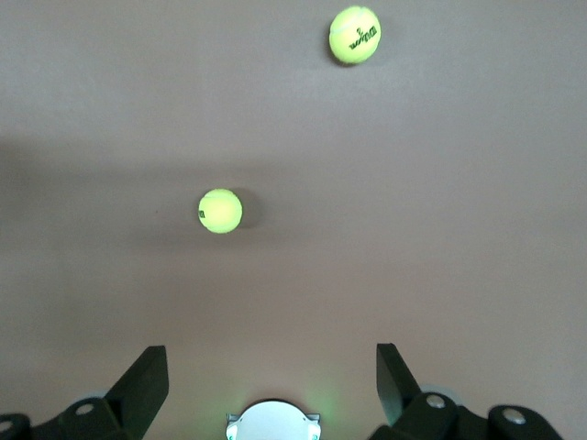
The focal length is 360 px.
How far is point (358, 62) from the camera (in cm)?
52.1
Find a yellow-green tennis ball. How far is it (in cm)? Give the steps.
Position in the image: (355, 29)
Endpoints: (329, 34), (380, 34)
Size in pixels = 380 − 329 = 51 px
Real size ≈ 6.6 cm
Distance from the camera = focal length × real size / size in pixels = 360 × 6.6 / 51 = 46.6 cm
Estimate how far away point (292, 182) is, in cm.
57.3
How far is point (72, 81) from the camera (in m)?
0.527
